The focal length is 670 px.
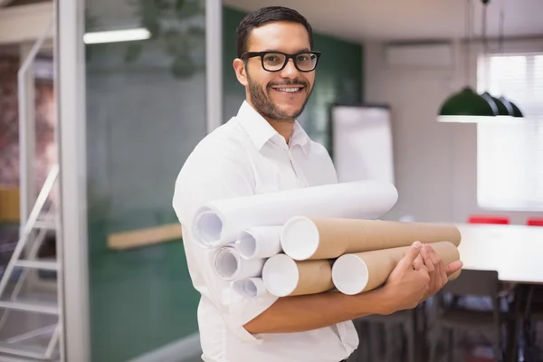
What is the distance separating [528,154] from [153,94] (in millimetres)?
5513

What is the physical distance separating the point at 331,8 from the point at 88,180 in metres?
3.58

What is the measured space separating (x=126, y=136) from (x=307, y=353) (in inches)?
108

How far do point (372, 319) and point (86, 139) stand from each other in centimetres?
188

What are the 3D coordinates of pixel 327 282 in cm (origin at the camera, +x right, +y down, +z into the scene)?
(9, 16, 103)

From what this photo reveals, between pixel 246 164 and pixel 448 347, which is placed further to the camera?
pixel 448 347

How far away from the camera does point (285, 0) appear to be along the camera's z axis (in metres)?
5.78

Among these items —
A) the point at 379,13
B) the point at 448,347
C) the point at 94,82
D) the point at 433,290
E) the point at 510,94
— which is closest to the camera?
the point at 433,290

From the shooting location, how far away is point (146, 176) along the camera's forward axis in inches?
157

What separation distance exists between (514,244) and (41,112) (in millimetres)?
4278

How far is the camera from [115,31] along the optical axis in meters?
3.71

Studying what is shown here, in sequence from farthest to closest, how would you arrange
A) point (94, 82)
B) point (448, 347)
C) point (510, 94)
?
point (510, 94) > point (448, 347) > point (94, 82)

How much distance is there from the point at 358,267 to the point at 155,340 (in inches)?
134

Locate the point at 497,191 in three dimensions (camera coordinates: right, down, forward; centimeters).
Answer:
(277, 13, 819)

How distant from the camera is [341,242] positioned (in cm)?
100

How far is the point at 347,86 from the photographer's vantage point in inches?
334

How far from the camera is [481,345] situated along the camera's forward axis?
16.7 ft

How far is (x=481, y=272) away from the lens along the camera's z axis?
11.6 ft

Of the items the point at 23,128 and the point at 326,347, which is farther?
the point at 23,128

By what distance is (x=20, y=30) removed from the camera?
4.73m

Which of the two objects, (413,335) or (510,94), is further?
(510,94)

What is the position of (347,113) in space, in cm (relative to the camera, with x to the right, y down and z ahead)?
(93, -82, 809)

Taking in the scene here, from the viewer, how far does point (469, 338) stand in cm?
521
